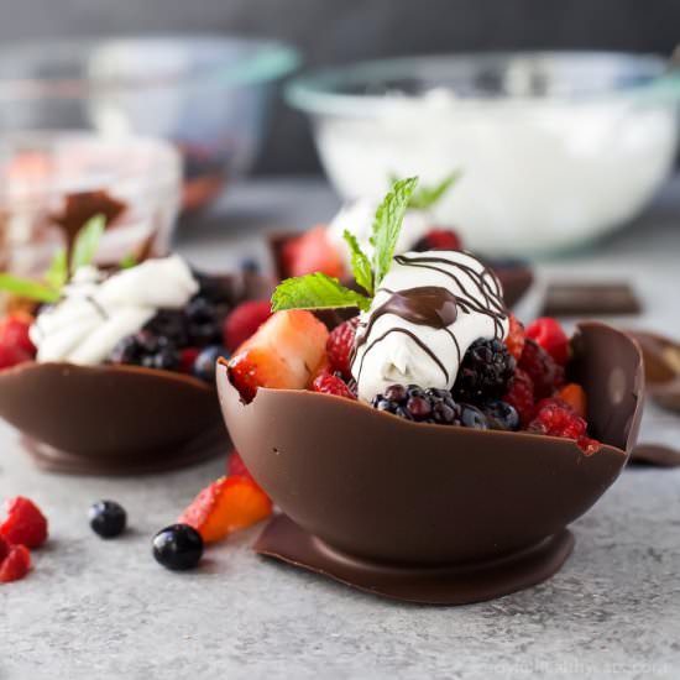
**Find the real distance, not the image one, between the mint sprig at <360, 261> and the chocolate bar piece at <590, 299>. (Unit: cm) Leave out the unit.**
25.9

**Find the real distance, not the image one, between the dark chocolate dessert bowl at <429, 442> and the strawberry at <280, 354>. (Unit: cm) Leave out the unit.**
5.8

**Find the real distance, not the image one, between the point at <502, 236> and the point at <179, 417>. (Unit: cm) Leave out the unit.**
28.5

